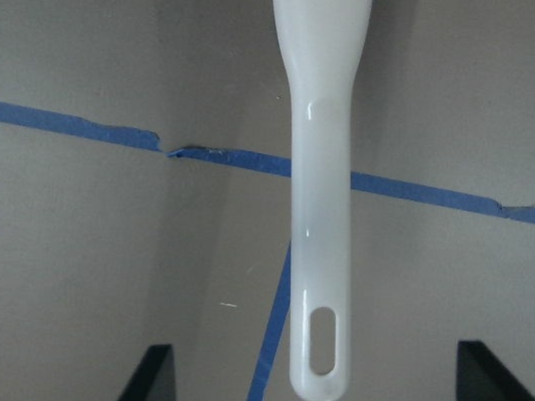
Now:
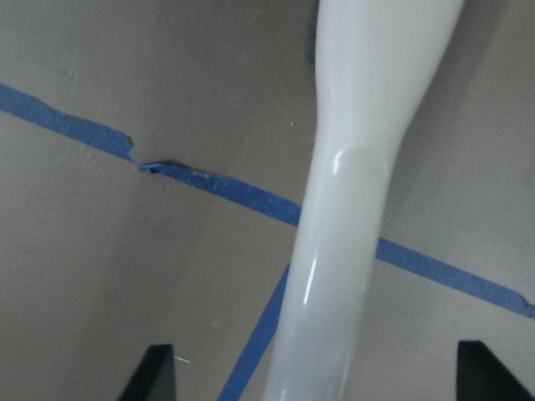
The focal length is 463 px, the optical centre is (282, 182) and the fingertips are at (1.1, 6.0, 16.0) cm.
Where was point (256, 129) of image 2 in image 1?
[251, 107]
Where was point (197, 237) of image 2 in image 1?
[223, 202]
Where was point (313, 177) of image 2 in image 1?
[296, 131]
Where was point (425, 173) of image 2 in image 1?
[391, 115]
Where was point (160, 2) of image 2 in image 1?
[159, 25]
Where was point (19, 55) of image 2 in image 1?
[62, 87]
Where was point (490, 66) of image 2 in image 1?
[423, 19]
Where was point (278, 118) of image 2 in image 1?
[266, 95]
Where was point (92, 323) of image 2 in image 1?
[154, 287]
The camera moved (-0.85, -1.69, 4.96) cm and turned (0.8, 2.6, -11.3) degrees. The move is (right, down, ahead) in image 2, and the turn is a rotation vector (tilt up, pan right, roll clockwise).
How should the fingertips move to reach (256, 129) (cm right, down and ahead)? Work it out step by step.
Same point in image 1: (251, 107)
Lens distortion: small
Without the rotation = (251, 107) rotated by (-0.8, -2.6, 11.3) degrees = (245, 107)
Shift in y = 107 - 129 = -22 px
Pixels from centre = 107 - 182 = -75 px
Depth = (focal length · move down - pixels from centre · move ahead) / shift = (463 · (-1.69) - (-75) · 4.96) / (-22) = (-782.47 - (-372)) / (-22) = -410.47 / (-22) = 18.7 cm
Right of the camera = (x - centre x) · depth / focal length = (256 - 282) · 18.7 / 463 = -1.1 cm
Down from the camera = (y - centre y) · depth / focal length = (129 - 182) · 18.7 / 463 = -2.1 cm
From the fingertips = (right, down, depth) - fingertips = (-1.1, -2.1, 18.7) - (1.1, 6.0, 16.0) = (-2.2, -8.1, 2.7) cm
Would the fingertips close on that exact spot? no
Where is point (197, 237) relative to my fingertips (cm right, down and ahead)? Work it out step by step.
Same point in image 1: (223, 202)
Lens distortion: small
Without the rotation = (223, 202) rotated by (-0.8, -2.6, 11.3) degrees = (198, 194)
Shift in y = 194 - 237 = -43 px
Pixels from centre = 194 - 182 = 12 px
Depth = (focal length · move down - pixels from centre · move ahead) / shift = (463 · (-1.69) - 12 · 4.96) / (-43) = (-782.47 - 59.52) / (-43) = -841.99 / (-43) = 19.6 cm
Right of the camera = (x - centre x) · depth / focal length = (197 - 282) · 19.6 / 463 = -3.6 cm
Down from the camera = (y - centre y) · depth / focal length = (237 - 182) · 19.6 / 463 = 2.3 cm
From the fingertips = (right, down, depth) - fingertips = (-3.6, 2.3, 19.6) - (1.1, 6.0, 16.0) = (-4.7, -3.7, 3.6) cm
Would the fingertips close on that exact spot? no
